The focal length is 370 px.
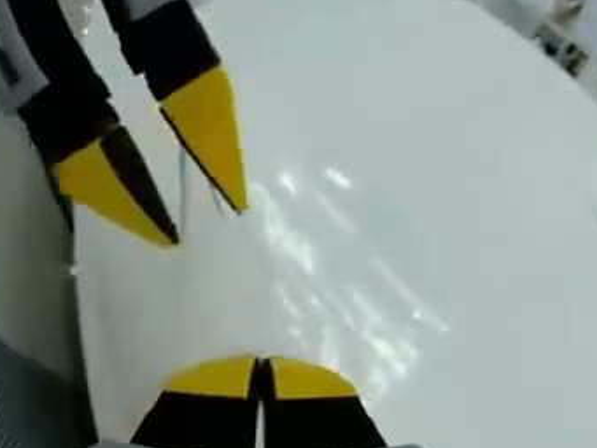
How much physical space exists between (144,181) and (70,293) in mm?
136

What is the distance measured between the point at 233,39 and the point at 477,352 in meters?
0.42

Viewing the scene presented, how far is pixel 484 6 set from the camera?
1.98m

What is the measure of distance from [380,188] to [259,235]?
4.64 inches

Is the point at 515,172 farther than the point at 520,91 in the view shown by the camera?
No

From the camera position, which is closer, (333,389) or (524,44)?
(333,389)

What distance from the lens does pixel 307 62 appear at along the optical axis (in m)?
0.42

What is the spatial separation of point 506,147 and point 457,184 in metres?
0.14

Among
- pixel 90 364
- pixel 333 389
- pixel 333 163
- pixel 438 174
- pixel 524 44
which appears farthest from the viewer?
pixel 524 44

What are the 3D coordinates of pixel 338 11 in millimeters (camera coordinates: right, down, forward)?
(80, -369, 573)

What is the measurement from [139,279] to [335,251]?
13.1 centimetres

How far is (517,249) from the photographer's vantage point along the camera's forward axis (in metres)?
0.30

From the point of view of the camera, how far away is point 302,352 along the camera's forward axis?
20.7cm

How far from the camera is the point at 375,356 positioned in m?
0.22

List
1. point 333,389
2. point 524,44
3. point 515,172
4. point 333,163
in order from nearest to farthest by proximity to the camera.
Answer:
point 333,389
point 333,163
point 515,172
point 524,44

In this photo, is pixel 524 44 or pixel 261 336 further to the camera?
pixel 524 44

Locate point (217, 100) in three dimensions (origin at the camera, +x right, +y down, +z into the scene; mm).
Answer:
(-23, -35, 101)

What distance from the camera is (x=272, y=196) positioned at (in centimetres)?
27.3

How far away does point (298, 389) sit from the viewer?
0.09 m

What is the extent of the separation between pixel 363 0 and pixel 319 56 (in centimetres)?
35.0

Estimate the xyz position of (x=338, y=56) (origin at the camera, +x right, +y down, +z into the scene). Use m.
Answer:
(0.056, -0.214, 0.445)

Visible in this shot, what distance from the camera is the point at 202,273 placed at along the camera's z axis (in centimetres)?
22.1

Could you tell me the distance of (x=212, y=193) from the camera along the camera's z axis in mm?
261
